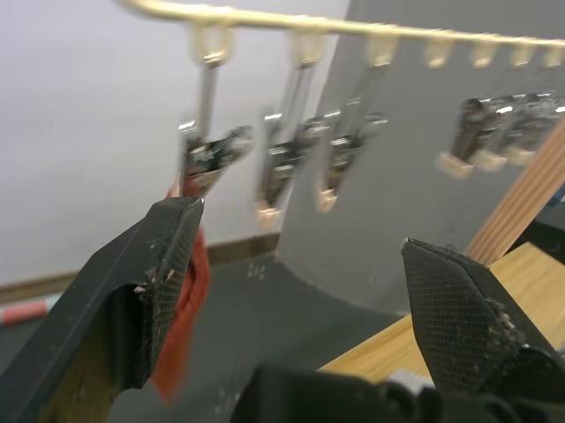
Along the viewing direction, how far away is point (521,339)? 6.2 cm
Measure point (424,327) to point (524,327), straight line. 2.8 cm
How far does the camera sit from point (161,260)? 6.6 cm
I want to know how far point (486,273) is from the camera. 7.7 cm
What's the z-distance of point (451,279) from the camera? 8.0 cm
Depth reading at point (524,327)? 6.4 cm
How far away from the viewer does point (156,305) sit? 6.5 cm
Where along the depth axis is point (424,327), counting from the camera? 8.9 cm
